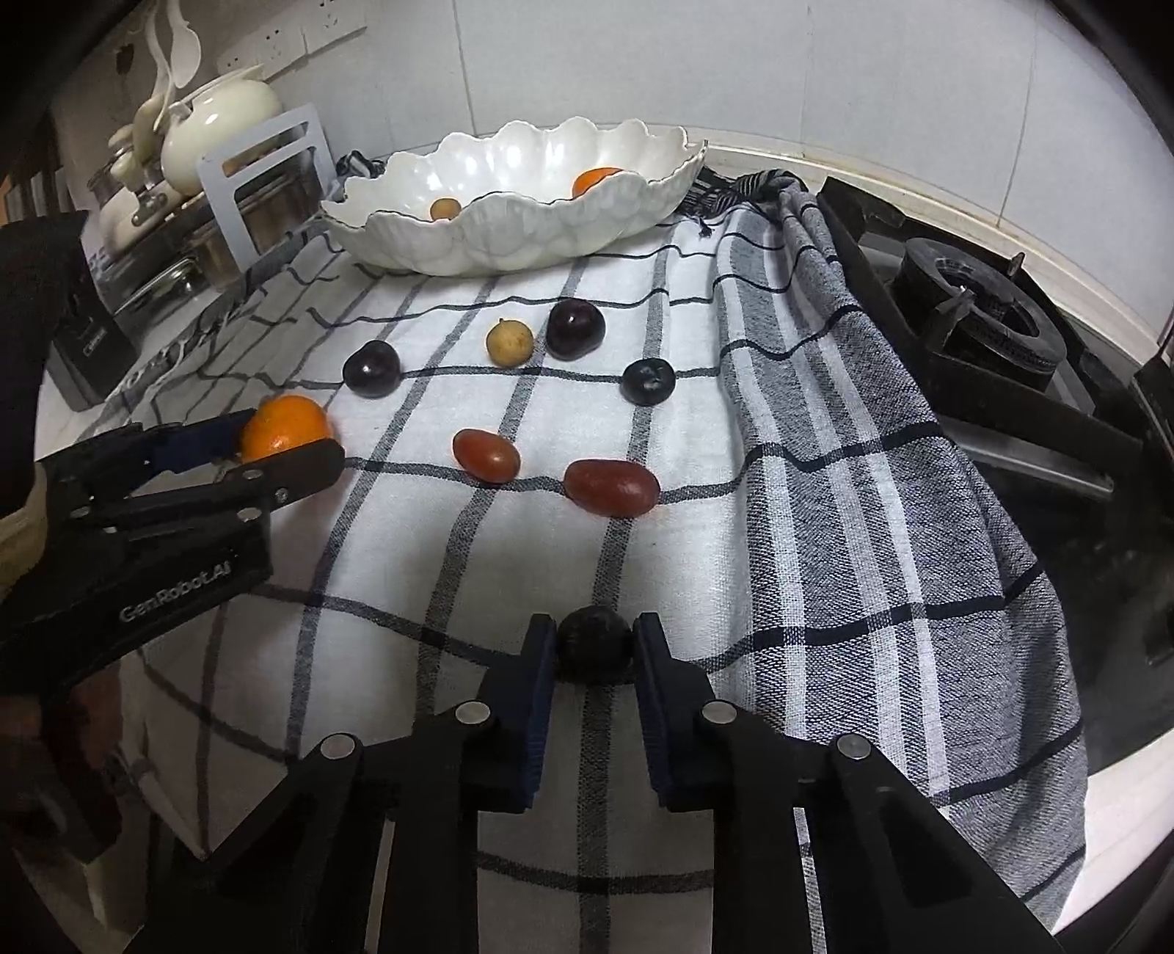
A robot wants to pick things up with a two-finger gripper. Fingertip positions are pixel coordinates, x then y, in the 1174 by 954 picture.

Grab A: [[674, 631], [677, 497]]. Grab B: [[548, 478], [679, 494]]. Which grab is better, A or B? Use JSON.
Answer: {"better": "B", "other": "slips"}

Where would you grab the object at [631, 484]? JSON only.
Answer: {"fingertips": [[601, 543], [620, 453]]}

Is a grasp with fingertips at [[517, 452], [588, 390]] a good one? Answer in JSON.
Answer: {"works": false, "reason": "finger_hits_object"}

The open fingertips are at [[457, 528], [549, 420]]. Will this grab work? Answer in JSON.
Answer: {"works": true}

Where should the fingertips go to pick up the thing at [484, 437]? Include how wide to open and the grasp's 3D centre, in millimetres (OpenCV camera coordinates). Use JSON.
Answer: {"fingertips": [[459, 499], [514, 428]], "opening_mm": 37, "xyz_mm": [-40, -16, 168]}

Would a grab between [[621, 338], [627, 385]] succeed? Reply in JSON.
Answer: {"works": false, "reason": "finger_hits_object"}

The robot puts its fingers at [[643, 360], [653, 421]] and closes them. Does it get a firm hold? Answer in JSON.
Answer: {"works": true}

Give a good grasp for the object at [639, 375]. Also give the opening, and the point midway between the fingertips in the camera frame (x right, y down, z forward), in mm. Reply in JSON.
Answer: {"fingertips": [[617, 406], [679, 371]], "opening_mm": 35, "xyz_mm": [24, -49, 184]}

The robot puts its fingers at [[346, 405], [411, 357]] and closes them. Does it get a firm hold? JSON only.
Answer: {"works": true}

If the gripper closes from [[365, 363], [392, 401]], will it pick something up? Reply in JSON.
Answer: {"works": true}

